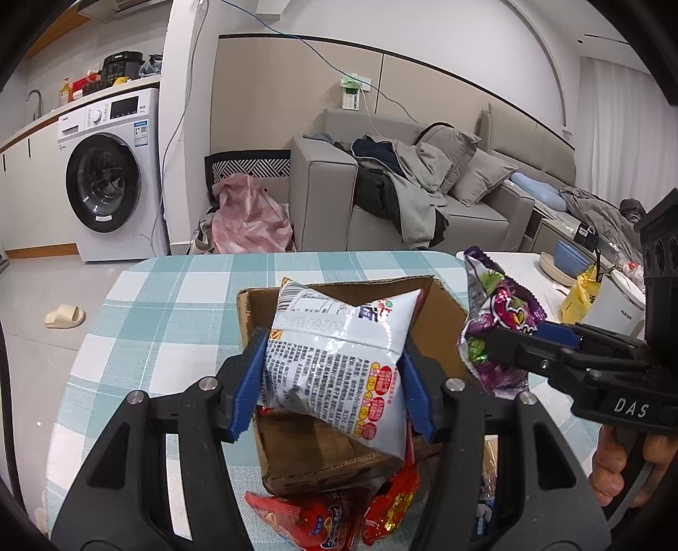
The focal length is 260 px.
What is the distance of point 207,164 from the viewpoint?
1.766 meters

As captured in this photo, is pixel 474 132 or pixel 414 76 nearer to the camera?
pixel 414 76

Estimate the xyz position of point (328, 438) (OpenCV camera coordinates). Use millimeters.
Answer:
(-5, 200, 256)

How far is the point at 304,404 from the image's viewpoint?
0.094 m

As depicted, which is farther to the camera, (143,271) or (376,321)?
(143,271)

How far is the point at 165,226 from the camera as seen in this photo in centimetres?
133.4

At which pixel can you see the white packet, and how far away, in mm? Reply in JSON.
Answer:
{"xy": [339, 360], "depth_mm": 95}

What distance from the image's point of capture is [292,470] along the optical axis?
8.53 inches

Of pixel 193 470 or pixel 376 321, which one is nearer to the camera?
pixel 193 470

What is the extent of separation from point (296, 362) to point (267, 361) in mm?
13

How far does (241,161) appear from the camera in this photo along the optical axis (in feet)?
6.142

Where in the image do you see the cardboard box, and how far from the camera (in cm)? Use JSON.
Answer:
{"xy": [441, 314], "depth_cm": 31.7}

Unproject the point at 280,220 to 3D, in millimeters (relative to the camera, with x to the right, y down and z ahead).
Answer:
(-368, -329, 1805)

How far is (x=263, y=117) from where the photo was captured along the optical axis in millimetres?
1846

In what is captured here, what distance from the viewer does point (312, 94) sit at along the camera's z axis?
181.4cm

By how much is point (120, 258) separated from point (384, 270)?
1671 millimetres

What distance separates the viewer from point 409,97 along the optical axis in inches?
76.04

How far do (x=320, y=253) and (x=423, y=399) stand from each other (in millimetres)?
539

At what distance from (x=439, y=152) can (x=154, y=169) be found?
1.797 m
